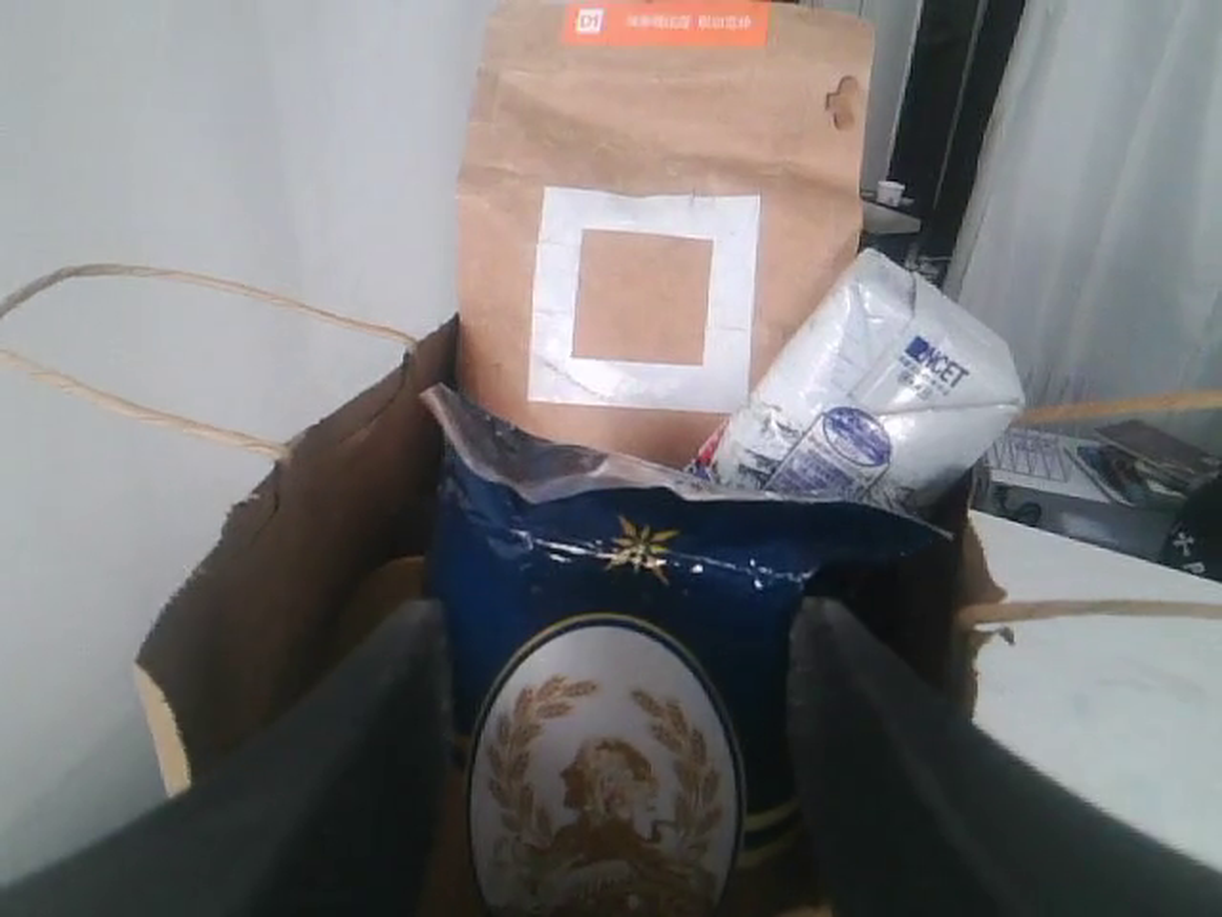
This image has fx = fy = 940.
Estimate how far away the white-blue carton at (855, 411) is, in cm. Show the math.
Actual size ≈ 4.6 cm
Opposite edges: (781, 354), (949, 485)
Size in pixels = √((949 − 781)² + (485 − 354)²) = 213 px
Depth = focal length × actual size / size in pixels = 940 × 4.6 / 213 = 20.3 cm
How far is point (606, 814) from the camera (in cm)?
17.0
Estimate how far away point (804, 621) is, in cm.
10.9
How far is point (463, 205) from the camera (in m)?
0.293
